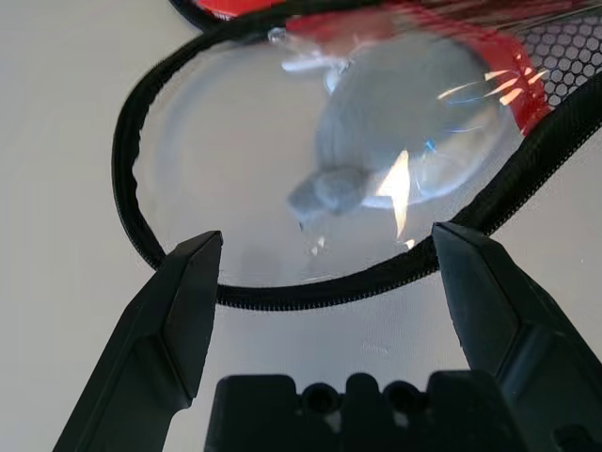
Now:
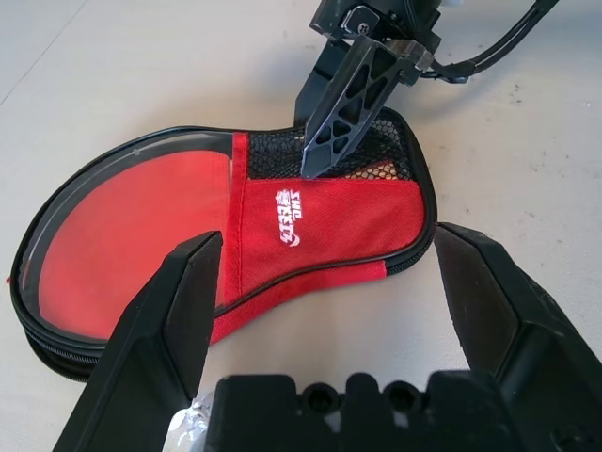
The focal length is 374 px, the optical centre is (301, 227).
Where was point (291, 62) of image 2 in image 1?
out of view
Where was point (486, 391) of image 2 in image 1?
on the gripper
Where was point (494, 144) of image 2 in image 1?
out of view
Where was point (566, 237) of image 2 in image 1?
out of view
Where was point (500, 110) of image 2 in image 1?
out of view
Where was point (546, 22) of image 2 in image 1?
out of view
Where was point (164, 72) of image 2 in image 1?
out of view
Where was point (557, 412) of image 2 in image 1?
on the gripper
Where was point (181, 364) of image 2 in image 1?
on the gripper
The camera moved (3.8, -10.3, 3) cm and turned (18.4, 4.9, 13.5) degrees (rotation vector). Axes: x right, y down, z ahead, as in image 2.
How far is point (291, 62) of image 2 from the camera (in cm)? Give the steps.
In image 1: out of view, so can't triangulate
Depth ≈ 33.3 cm
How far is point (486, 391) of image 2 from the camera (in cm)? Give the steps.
In image 1: it moves with the camera, so can't triangulate
Depth ≈ 6.1 cm
